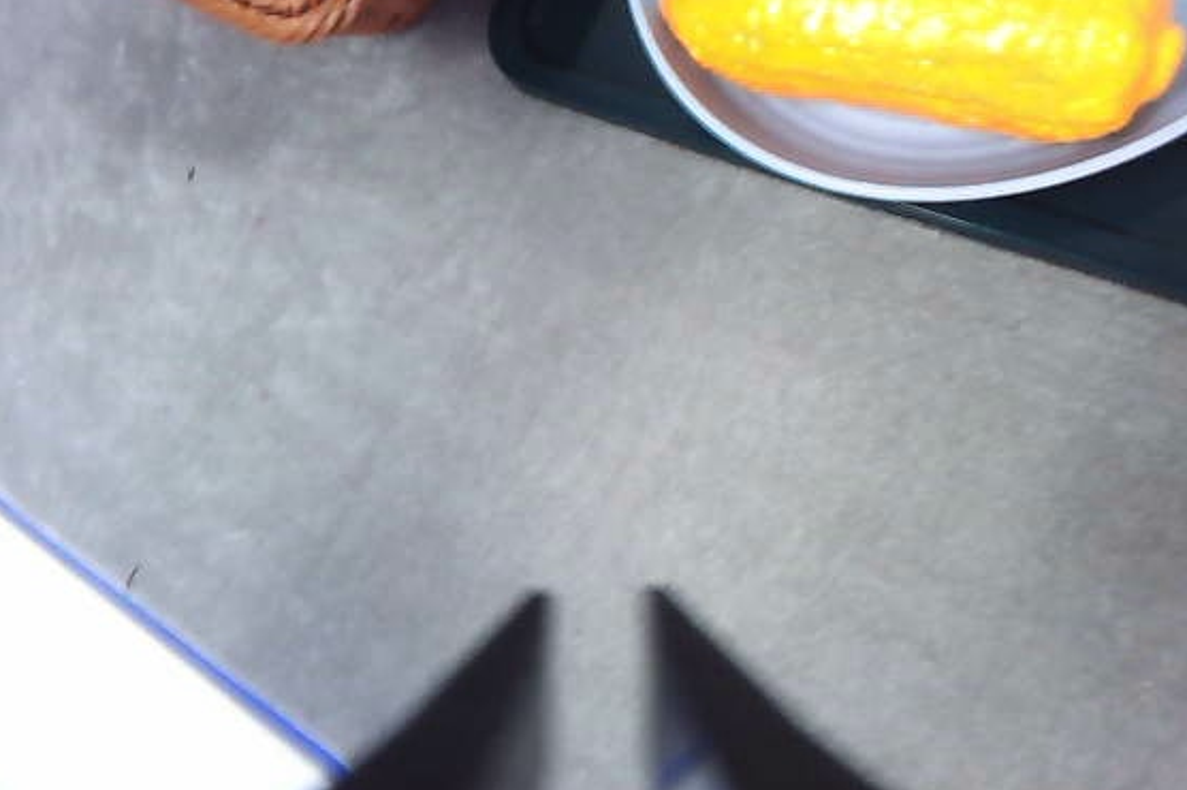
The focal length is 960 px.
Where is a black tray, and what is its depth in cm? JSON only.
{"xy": [1166, 227], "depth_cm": 24.8}
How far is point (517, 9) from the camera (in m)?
0.34
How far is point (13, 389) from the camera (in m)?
0.41
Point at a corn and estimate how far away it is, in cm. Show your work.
Location: (1006, 35)
Endpoints: (663, 8), (1185, 51)
Apparent size = √((1185 - 663)² + (51 - 8)²) = 524 px
True size ≈ 13.5 cm
Distance = focal length × true size / apparent size = 960 × 13.5 / 524 = 24.7 cm
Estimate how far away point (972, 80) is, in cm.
23.7
